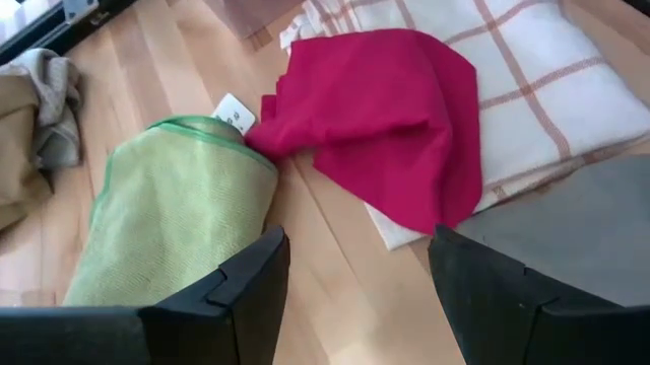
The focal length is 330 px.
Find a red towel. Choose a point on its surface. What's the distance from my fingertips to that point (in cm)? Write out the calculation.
Where the fingertips would meet: at (358, 243), depth ≈ 11.0 cm
Red towel: at (373, 102), depth ≈ 20.1 cm
Ahead = object depth − fingertip depth = 20.1 − 11.0 = 9.1 cm
Right of the fingertips ≈ 1.8 cm
Down from the fingertips ≈ -7.0 cm
Total distance = √(ahead² + right² + down²) = √(9.1² + 1.8² + (-7.0)²) = 11.6 cm
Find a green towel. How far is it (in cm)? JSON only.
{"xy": [181, 204], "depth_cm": 25.5}
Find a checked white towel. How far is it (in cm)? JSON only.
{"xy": [563, 113], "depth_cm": 21.4}
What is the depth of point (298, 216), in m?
0.264
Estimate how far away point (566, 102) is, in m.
0.215
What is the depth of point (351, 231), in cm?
24.6
